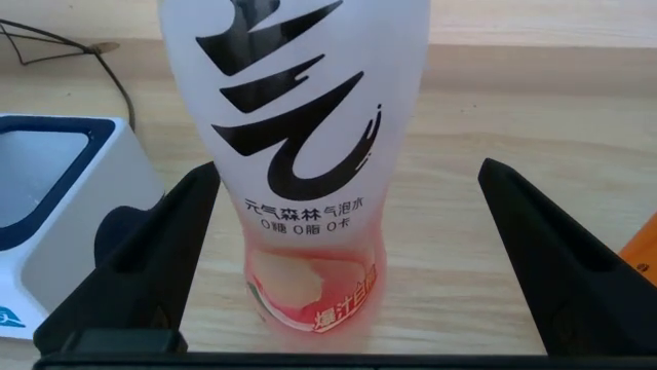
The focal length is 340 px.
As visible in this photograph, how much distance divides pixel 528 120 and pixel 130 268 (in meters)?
0.330

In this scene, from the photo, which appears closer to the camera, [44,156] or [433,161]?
[44,156]

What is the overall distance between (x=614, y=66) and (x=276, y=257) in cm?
45.1

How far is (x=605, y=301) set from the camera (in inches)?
2.64

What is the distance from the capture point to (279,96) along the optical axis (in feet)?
0.220

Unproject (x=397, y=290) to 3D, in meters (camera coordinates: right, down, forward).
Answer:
(0.040, 0.059, 0.187)

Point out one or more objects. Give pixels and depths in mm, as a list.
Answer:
- bottle [298,154]: 77 mm

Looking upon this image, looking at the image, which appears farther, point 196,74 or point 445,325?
point 445,325

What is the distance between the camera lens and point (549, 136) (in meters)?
0.285

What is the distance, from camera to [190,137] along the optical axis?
0.998 feet

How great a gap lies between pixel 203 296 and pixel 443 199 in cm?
16.8

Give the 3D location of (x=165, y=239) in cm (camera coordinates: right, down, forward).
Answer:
(-4.0, 1.4, 8.4)

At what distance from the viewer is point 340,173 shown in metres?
0.084

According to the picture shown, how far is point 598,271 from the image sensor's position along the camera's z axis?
7.6 centimetres

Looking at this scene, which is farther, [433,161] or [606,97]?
[606,97]

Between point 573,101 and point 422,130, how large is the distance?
0.162 m

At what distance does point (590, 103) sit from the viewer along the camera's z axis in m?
0.319

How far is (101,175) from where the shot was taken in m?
0.179
